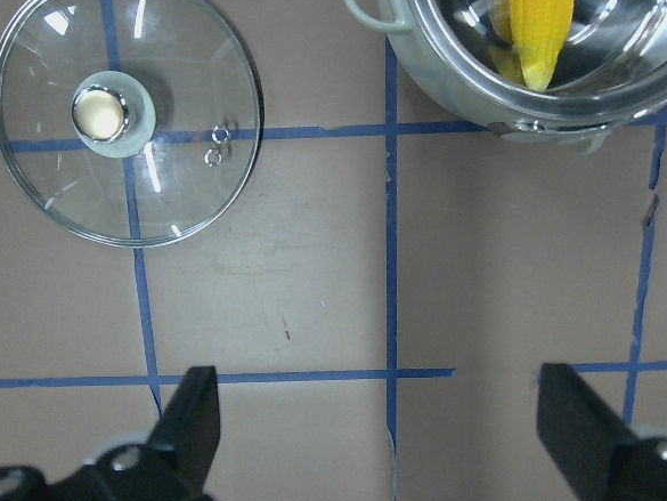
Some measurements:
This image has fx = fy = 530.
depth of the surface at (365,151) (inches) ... 18.7
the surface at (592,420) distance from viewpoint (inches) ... 4.4
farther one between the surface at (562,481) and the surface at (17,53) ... surface at (562,481)
